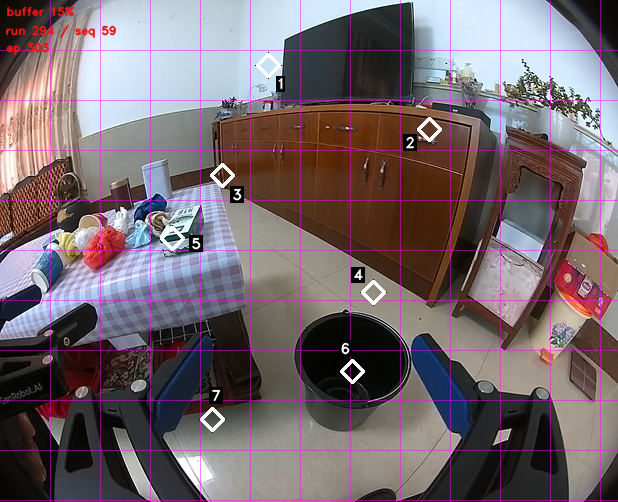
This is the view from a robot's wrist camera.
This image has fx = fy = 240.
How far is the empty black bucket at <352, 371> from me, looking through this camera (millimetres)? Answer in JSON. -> {"estimate_mm": 608}
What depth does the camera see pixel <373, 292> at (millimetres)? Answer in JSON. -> {"estimate_mm": 983}
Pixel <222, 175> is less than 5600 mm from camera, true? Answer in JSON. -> {"estimate": true}
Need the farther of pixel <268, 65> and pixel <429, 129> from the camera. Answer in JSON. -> {"estimate": "pixel <268, 65>"}
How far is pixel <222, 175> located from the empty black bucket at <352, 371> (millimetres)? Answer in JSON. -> {"estimate_mm": 2399}
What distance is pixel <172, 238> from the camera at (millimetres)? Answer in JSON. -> {"estimate_mm": 315}
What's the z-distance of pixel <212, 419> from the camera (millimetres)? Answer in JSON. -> {"estimate_mm": 502}
